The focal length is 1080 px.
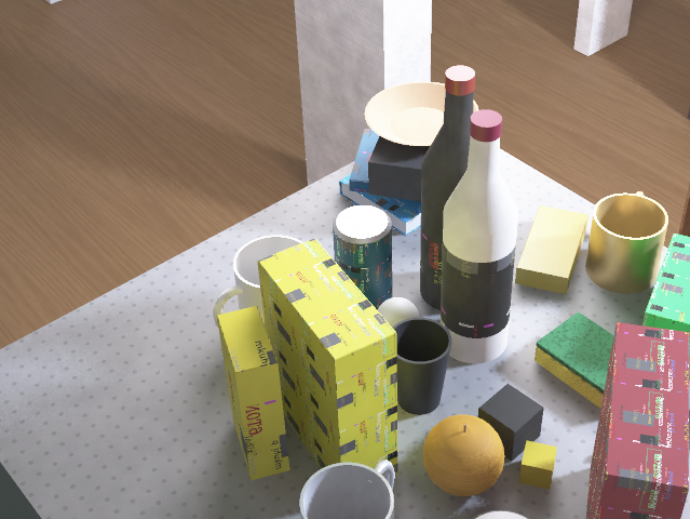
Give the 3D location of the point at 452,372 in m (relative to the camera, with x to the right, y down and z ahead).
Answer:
(0.119, 0.124, 1.198)

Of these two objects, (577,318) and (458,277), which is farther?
(577,318)

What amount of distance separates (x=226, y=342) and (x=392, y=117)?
0.495 meters

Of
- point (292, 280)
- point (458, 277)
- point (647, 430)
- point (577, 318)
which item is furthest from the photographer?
point (577, 318)

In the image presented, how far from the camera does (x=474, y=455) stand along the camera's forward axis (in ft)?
3.378

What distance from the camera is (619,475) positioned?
83.7cm

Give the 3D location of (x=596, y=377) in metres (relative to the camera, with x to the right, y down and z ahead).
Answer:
(0.264, 0.124, 1.145)

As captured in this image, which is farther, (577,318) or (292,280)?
(577,318)

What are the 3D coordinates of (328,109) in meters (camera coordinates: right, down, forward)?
(-0.039, -0.356, 2.572)

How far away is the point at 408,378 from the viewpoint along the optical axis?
1110 mm

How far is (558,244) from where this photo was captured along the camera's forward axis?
1.310 meters

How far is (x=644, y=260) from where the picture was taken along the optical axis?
1248mm

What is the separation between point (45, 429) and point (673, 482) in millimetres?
656

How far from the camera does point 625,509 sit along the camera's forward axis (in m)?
0.860

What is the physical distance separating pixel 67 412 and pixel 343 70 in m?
1.433

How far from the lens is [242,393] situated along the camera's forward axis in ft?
3.315

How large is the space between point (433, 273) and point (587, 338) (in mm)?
185

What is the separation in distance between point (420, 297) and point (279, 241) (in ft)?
0.602

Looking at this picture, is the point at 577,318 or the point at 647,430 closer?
the point at 647,430

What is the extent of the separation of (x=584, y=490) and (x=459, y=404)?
160 millimetres

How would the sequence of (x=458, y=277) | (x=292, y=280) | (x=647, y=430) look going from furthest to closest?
(x=458, y=277) → (x=292, y=280) → (x=647, y=430)

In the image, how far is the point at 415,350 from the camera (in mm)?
1159

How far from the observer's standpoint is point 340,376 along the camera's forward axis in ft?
3.138
